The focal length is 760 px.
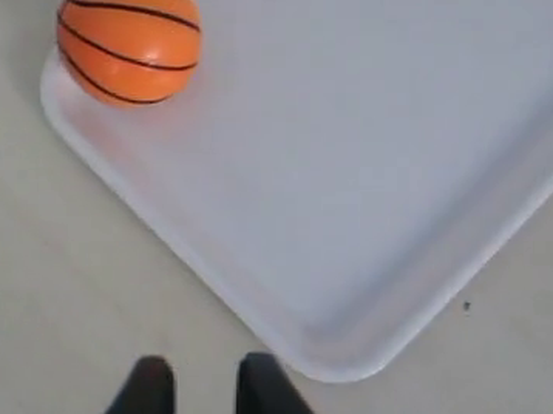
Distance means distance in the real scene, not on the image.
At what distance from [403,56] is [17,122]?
175mm

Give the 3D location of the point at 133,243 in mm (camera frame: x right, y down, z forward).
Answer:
(-61, 16, 321)

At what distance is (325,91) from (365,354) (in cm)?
11.6

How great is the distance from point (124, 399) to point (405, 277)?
23.9cm

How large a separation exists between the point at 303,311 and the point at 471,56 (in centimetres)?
13.9

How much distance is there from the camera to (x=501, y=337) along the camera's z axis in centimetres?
32.5

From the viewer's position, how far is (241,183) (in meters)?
0.33

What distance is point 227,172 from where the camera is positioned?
1.084 feet

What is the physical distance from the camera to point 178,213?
32.4 centimetres

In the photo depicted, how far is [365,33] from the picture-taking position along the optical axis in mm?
353

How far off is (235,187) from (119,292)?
0.220 feet

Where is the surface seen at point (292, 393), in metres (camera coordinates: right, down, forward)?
(0.002, 0.025, 0.104)

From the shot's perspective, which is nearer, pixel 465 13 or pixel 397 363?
pixel 397 363

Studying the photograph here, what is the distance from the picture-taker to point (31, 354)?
1.005 ft

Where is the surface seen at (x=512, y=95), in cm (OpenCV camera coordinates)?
(10.4, -5.0, 35.0)

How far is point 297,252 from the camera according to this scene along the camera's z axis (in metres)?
0.33

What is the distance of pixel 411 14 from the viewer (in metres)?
0.36

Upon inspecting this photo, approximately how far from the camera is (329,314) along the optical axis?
0.32m

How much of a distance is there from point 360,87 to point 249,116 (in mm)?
52

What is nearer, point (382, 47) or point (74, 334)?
point (74, 334)
